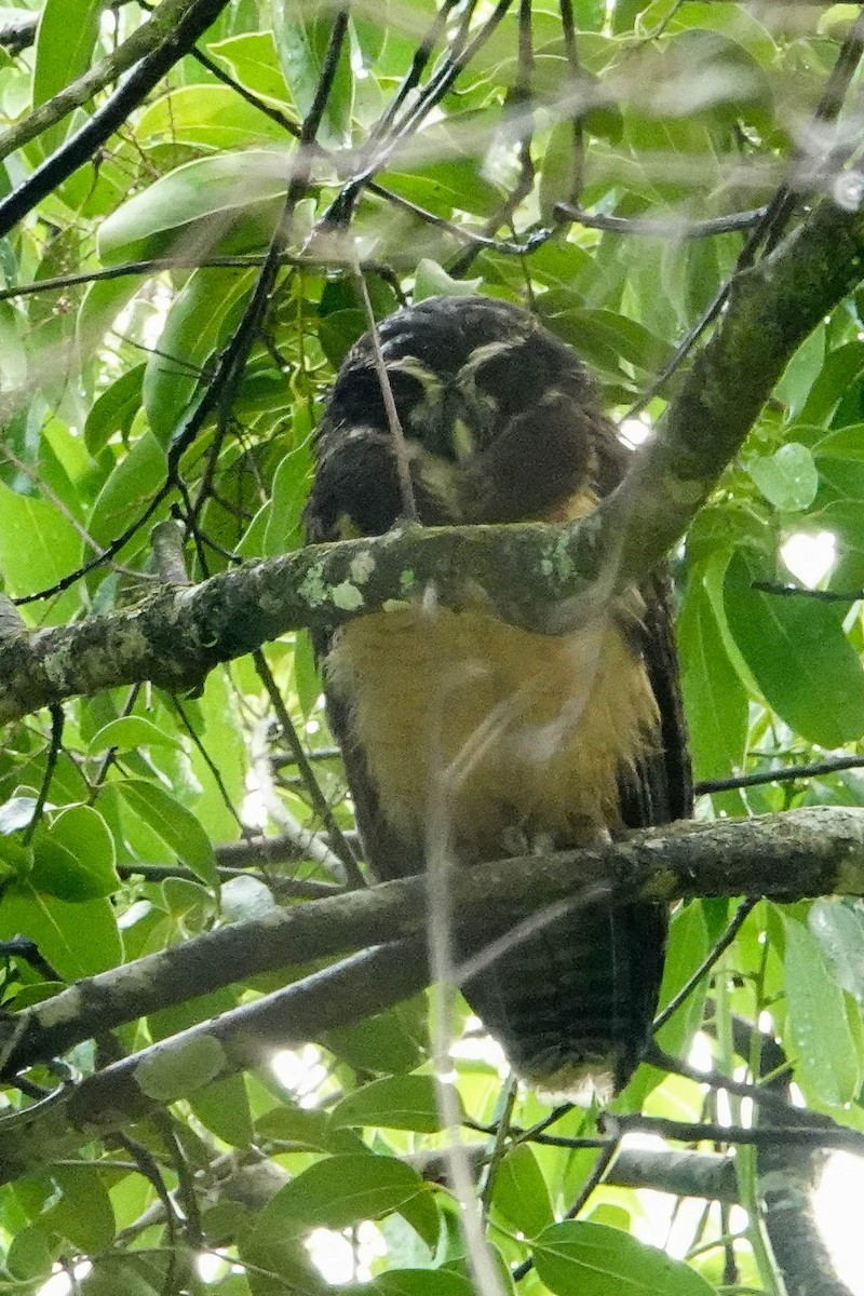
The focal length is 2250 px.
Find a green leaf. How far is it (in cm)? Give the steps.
Pixel: (710, 688)
Opposite edges: (692, 575), (726, 777)
Apparent size = sqrt((726 - 692)^2 + (777 - 575)^2) = 205 px
Real size ≈ 11.5 cm
Distance = focal length * real size / apparent size = 2250 * 11.5 / 205 = 126.2 cm
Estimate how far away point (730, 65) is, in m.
1.073
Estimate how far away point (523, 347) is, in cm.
133.8
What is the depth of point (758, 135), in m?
1.101
